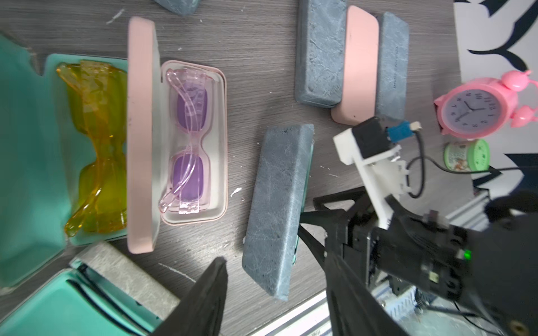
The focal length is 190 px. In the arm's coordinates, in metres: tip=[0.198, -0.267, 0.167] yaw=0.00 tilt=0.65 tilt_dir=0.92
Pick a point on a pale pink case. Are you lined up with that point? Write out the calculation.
Pale pink case: at (154, 142)
Going straight down, the gripper lands at: (223, 211)
Error right in the image: about -0.063 m
Error up in the image: about 0.066 m
Image right, in the arm's axes = (cos(yaw), sin(yaw)) = (cos(0.00), sin(0.00)) = (1.000, 0.000)
Image up, in the arm's axes = (-sin(yaw), cos(yaw)) = (0.000, 1.000)
Move = error right * image right + error up * image up = -0.063 * (1.000, 0.000) + 0.066 * (0.000, 1.000) = (-0.063, 0.066) m
New position = tip + move = (0.198, -0.267) + (-0.063, 0.066) = (0.135, -0.201) m
Length of the move = sqrt((-0.063)^2 + 0.066^2) = 0.091 m
Lined up (within 0.02 m)? 0.091 >= 0.02, so no
